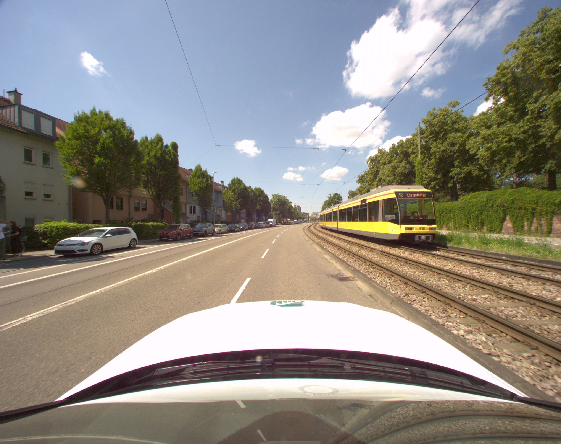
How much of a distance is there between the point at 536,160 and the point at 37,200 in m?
39.0

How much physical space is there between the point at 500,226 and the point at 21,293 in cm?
2344

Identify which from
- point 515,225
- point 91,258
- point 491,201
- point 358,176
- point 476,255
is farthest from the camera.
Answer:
point 358,176

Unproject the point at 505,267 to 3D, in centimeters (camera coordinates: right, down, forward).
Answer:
(675, 141, 641)

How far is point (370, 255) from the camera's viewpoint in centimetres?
933

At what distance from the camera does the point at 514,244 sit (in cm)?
820

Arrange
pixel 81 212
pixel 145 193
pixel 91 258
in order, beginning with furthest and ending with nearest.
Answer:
pixel 145 193 → pixel 81 212 → pixel 91 258

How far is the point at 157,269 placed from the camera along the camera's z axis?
6.92m

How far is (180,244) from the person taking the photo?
16.0m

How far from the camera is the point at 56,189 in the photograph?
18.6 m

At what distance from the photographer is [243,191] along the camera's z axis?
5269 cm

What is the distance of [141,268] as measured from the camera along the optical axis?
283 inches

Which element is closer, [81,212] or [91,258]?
[91,258]

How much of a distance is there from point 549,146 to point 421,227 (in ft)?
48.6

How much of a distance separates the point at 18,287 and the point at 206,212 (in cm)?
3964

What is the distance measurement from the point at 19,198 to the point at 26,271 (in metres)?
14.3

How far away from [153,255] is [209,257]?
11.3ft

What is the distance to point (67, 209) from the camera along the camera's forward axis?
19.4 m

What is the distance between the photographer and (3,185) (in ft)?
47.8

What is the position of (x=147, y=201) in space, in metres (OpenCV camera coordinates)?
(-18.72, -2.56, 28.79)

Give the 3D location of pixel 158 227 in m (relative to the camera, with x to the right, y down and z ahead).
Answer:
(-13.52, 0.73, 22.49)

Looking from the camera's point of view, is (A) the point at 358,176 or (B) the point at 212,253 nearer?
(B) the point at 212,253

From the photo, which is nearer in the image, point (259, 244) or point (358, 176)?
point (259, 244)
